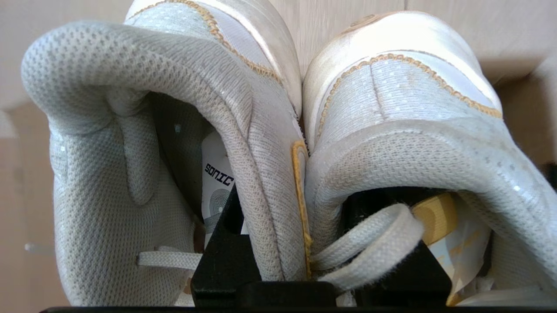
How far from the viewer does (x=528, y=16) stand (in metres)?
0.284

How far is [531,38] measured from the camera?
0.283 m

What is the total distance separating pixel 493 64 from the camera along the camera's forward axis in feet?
0.956

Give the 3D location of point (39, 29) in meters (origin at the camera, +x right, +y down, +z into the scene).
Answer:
(-0.344, -0.184, 0.397)

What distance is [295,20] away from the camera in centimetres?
33.3

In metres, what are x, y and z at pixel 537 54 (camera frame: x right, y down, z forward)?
(0.262, -0.106, 0.282)

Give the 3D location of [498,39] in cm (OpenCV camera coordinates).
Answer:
(23.0, -12.4, 29.0)

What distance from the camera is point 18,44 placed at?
405 millimetres

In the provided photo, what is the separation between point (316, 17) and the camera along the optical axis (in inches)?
12.91

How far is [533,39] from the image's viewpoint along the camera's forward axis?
28.3 cm

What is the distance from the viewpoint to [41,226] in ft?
1.247

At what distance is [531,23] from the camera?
0.284 meters
